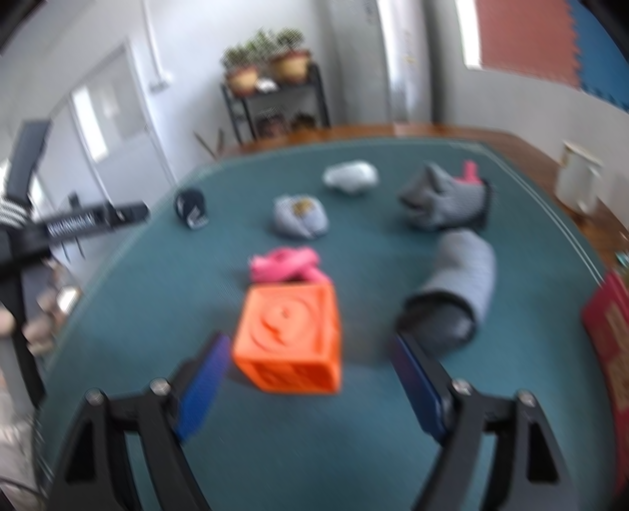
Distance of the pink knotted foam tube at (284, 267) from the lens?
19.9 centimeters or so.
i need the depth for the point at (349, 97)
Its depth is about 130.8 centimeters.
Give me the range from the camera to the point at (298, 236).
27.0 centimeters.
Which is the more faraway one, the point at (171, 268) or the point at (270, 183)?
My answer is the point at (270, 183).
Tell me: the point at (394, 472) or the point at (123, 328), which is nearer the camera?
The point at (394, 472) is nearer the lens.
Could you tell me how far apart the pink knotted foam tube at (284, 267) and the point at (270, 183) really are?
I get 26.2 centimeters.
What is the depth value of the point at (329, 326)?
The camera is 12.6 centimeters from the point at (329, 326).
